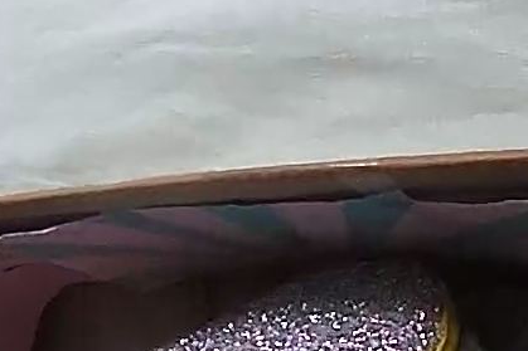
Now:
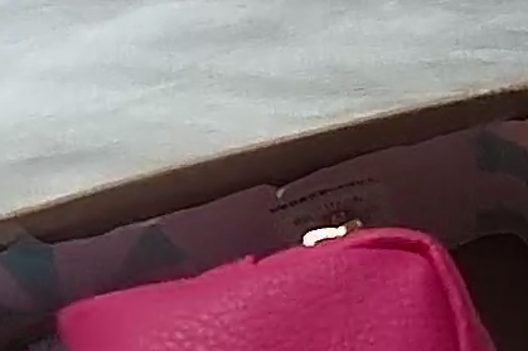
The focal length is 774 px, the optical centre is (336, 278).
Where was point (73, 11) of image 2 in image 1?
out of view
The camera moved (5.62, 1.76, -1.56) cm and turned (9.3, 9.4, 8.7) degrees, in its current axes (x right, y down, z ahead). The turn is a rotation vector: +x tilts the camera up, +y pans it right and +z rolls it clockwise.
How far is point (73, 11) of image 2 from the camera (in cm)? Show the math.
Same point in image 1: out of view, so can't triangulate
Depth by eye ≈ 27.9 cm
